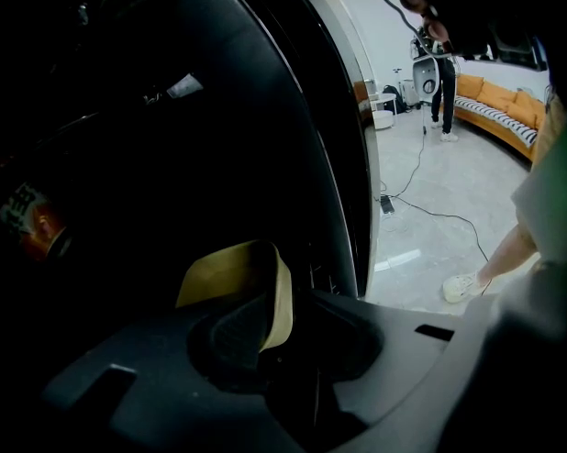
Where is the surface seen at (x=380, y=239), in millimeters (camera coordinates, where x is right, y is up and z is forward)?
(691, -100, 879)

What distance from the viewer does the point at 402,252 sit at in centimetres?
75.2

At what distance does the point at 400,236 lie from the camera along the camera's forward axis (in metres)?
0.81

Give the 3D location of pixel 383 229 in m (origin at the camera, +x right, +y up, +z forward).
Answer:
(0.739, -0.029, 0.908)

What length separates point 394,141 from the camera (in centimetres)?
138.6

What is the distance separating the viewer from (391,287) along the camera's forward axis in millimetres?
685

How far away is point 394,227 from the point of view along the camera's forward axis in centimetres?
86.8

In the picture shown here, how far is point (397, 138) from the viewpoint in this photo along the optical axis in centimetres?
139.2

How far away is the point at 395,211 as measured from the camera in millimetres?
925

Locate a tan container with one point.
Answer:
(231, 269)

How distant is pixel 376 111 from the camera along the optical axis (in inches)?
68.84

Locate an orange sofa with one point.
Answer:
(502, 104)
